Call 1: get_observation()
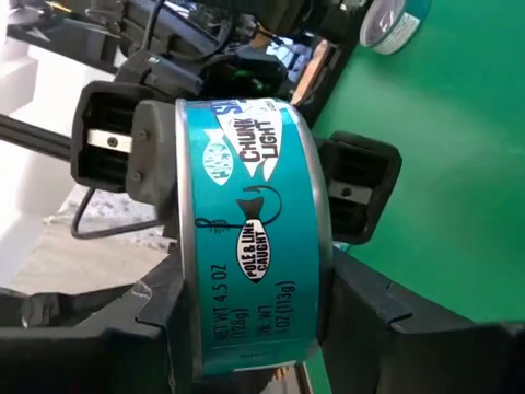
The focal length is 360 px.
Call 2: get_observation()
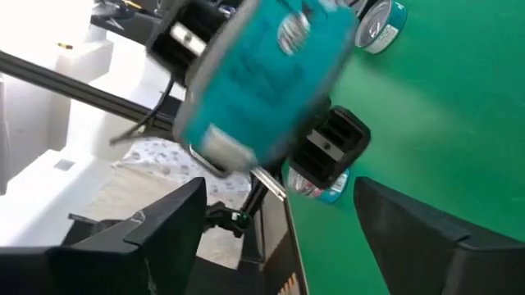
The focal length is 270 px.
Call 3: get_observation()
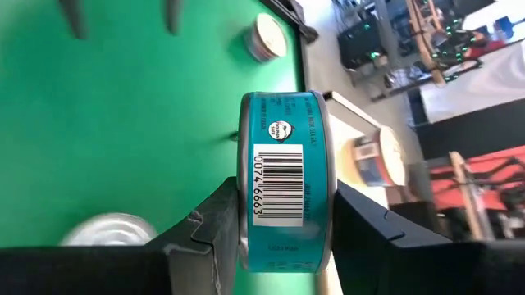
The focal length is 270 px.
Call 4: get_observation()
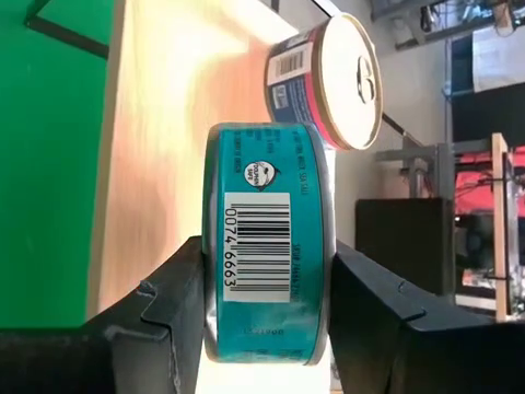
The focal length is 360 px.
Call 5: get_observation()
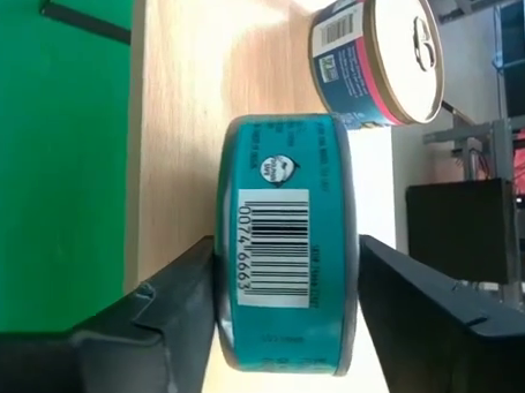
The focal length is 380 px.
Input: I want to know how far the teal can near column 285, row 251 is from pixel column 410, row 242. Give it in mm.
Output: 2512
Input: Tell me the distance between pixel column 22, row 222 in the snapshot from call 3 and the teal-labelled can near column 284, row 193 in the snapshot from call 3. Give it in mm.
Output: 251
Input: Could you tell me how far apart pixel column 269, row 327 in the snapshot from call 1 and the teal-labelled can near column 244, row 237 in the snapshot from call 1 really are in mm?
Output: 23
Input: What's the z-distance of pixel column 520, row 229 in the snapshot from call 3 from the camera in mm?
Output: 2382
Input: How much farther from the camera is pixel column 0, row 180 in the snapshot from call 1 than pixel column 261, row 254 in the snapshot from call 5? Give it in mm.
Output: 3315
